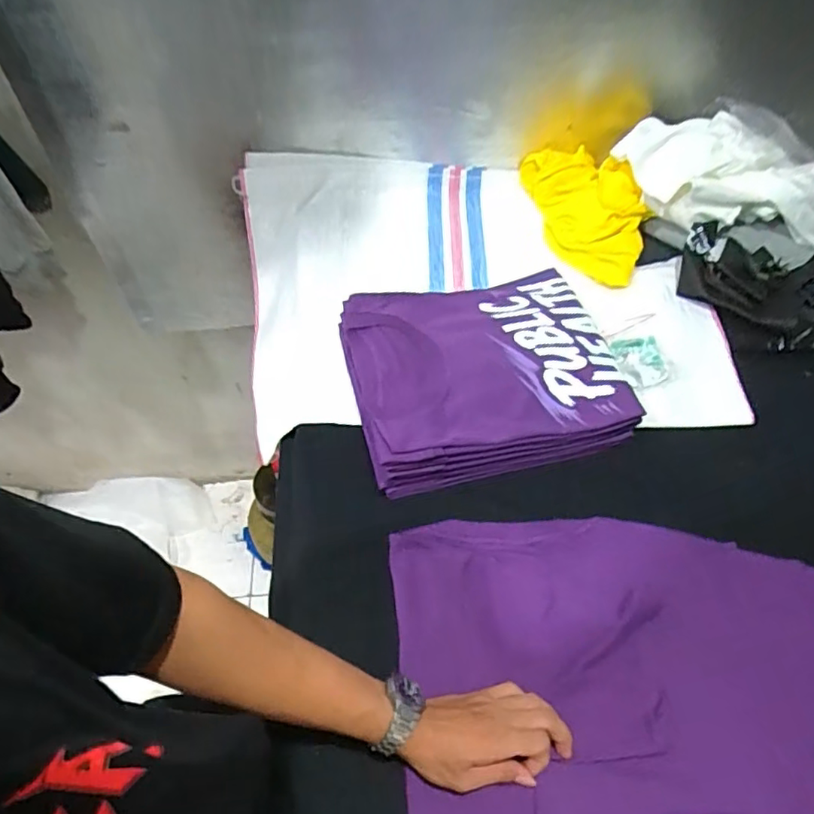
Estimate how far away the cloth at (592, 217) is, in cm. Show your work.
Endpoints: (583, 145), (583, 274)
Real span ≈ 20.9 cm
Span in the image = 274 - 145 = 129 px
Focal length ≈ 590 px
Depth = focal length · real span / span in the image = 590 · 20.9 / 129 = 95.6 cm
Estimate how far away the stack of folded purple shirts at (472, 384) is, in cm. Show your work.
Endpoints: (355, 401), (607, 344)
Real span ≈ 33.7 cm
Span in the image = √((607 - 355)² + (401 - 344)²) = 258 px
Depth = focal length · real span / span in the image = 590 · 33.7 / 258 = 77.1 cm
